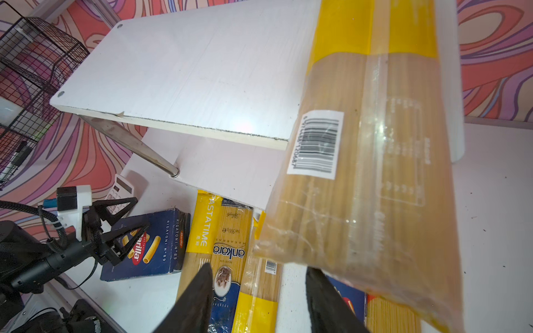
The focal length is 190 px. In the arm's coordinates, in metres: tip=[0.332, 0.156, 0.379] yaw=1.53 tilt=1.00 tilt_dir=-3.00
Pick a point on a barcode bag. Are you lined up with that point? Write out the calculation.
Barcode bag: pixel (384, 148)
Where the gripper would land if lowered straight down: (261, 272)
Gap right in the image ≈ 0.073 m
Gap up in the image ≈ 0.052 m
Image right, in the arm's axes = (cos(yaw), sin(yaw)) = (cos(1.53), sin(1.53)) = (0.041, 0.999)
Image up, in the arm's axes = (-sin(yaw), cos(yaw)) = (-0.999, 0.041)
Move = gap right × image right + gap up × image up = 0.073 × (0.041, 0.999) + 0.052 × (-0.999, 0.041) = (-0.049, 0.075) m
Goal = tip + move = (0.332, 0.156) + (-0.049, 0.075) = (0.283, 0.231) m
Distance to move = √((-0.049)² + 0.075²) = 0.090 m
Lined up (within 0.02 m)? 0.090 ≥ 0.02, so no
